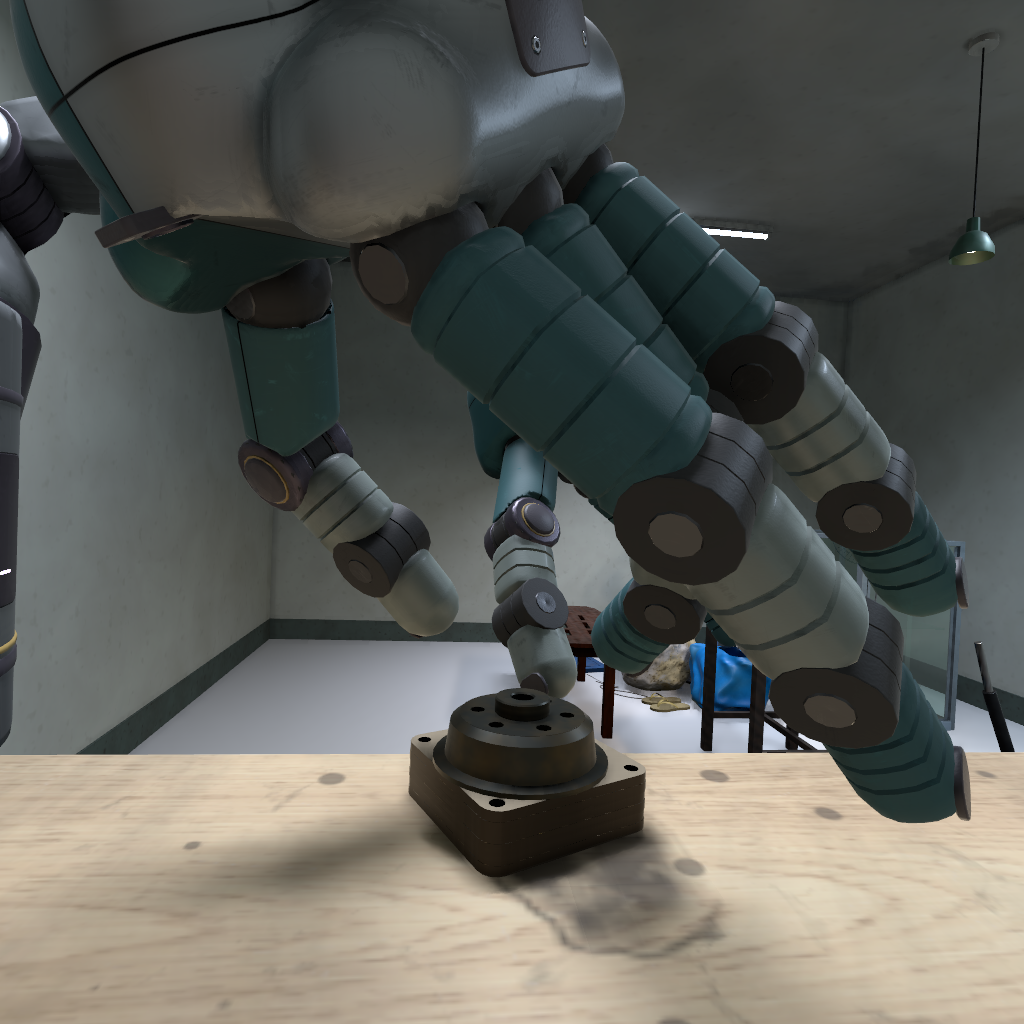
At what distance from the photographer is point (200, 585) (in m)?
3.01

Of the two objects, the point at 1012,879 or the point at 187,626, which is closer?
the point at 1012,879

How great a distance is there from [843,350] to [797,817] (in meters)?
5.12

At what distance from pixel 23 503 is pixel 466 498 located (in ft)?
9.29

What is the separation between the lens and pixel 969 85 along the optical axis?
2.24 metres

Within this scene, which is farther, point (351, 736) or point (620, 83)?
point (351, 736)

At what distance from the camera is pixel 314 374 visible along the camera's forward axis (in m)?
0.23

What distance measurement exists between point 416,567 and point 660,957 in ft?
0.54

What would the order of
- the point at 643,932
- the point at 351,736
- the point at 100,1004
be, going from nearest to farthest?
the point at 100,1004 → the point at 643,932 → the point at 351,736

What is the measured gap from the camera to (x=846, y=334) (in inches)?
182.05

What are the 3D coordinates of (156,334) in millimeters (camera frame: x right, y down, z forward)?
(-1416, -707, 2464)

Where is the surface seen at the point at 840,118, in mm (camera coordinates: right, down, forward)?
(1309, -1568, 2464)

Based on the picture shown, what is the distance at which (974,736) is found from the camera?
2922 mm

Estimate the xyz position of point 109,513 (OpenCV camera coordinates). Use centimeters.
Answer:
(-141.3, 0.5, 217.0)

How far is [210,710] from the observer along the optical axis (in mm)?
2846

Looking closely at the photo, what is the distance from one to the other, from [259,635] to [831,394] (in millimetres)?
4272

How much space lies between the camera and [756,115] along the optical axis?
8.093ft

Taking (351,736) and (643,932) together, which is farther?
(351,736)

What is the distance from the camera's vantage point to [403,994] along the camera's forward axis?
0.556ft

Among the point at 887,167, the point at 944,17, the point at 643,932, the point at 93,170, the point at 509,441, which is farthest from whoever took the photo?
the point at 887,167

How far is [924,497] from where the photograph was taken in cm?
381.0

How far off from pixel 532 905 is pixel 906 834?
0.565 feet

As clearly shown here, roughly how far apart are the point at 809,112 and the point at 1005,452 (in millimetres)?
2084
